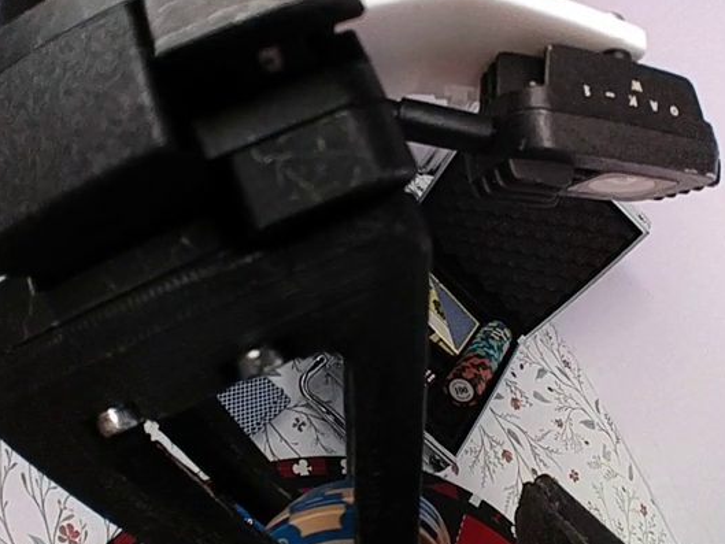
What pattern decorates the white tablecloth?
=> The white tablecloth is decorated with a floral pattern of thin branches, leaves and small reddish flowers.
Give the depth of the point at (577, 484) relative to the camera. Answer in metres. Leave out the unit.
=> 0.469
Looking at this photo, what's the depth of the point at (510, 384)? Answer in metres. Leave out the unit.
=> 0.526
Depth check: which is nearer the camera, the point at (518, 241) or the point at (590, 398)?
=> point at (518, 241)
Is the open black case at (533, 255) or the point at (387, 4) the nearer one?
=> point at (387, 4)
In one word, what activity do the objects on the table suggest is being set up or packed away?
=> Poker
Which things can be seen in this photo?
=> The photo shows black gripper parts, a small camera module, an open case holding poker chips and a card pack, a floral tablecloth, and a partly hidden round object in blue and tan.
